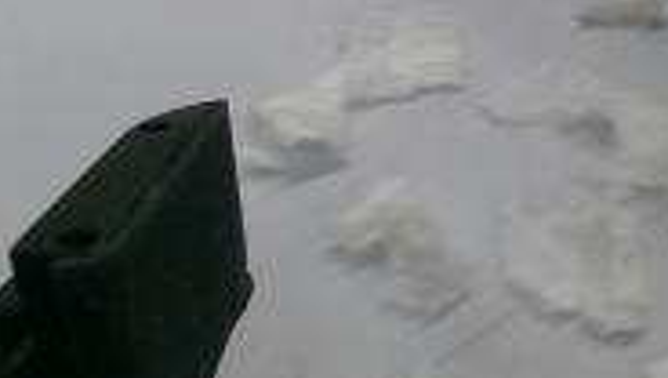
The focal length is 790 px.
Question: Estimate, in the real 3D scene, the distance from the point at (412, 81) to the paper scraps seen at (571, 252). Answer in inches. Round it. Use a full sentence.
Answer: The direct distance between the point at (412, 81) and the paper scraps seen at (571, 252) works out to 4 in.

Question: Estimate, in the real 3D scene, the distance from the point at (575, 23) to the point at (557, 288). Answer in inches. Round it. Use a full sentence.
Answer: The direct distance between the point at (575, 23) and the point at (557, 288) works out to 6 in.

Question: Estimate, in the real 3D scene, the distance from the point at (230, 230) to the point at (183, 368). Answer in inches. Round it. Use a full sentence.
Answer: The direct distance between the point at (230, 230) and the point at (183, 368) works out to 1 in.

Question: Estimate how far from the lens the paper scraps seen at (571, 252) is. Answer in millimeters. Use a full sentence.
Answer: From the lens, the paper scraps seen at (571, 252) is about 246 mm away.

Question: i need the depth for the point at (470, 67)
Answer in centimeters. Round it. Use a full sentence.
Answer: The z-distance from the camera to the point at (470, 67) is 32 cm.

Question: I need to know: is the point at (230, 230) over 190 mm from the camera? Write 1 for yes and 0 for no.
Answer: 0

